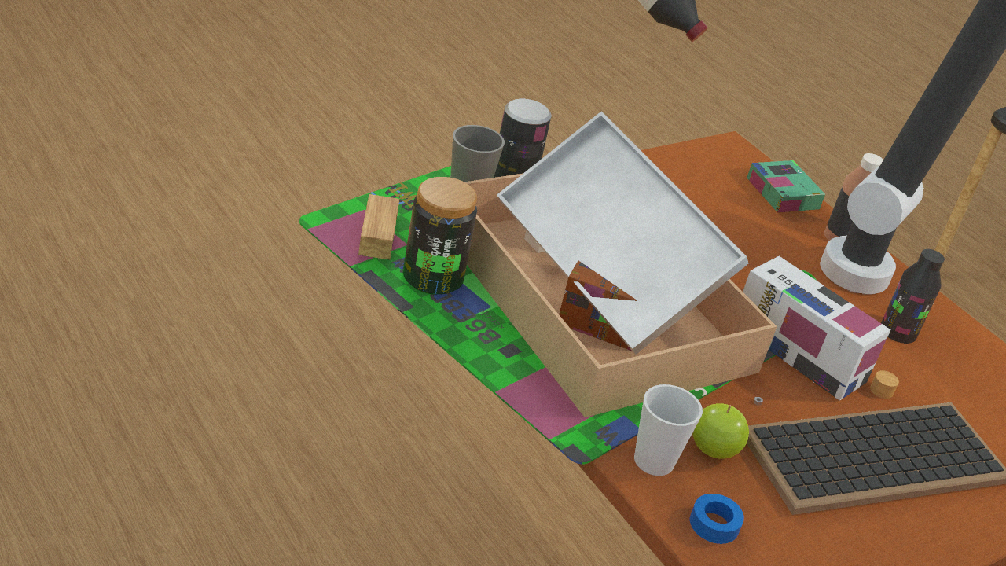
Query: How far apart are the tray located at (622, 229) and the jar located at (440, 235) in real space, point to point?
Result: Approximately 0.23 m
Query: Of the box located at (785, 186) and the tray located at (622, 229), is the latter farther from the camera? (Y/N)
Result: N
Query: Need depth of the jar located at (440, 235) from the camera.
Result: Approximately 1.55 m
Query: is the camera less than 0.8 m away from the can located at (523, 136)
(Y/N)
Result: N
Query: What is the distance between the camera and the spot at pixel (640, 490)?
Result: Approximately 1.41 m
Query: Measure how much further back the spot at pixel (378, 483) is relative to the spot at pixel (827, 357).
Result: Approximately 0.75 m
